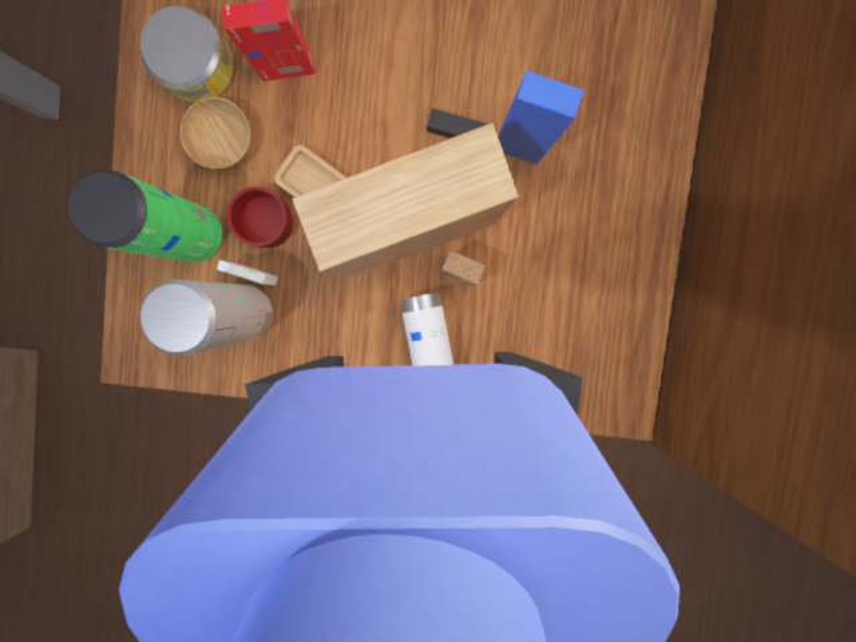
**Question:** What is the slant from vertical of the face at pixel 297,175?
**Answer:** 90°

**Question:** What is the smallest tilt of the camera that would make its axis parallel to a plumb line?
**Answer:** 3°

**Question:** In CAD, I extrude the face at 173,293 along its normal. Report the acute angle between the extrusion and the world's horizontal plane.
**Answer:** 90°

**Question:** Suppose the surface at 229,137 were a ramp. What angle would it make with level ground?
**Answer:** 0°

